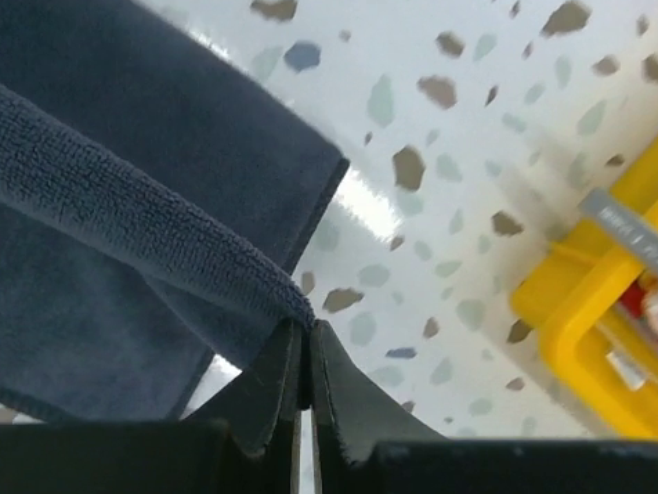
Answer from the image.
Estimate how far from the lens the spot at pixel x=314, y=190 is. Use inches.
9.8 in.
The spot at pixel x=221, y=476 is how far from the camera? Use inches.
1.4 in.
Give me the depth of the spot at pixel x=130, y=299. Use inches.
9.4 in.
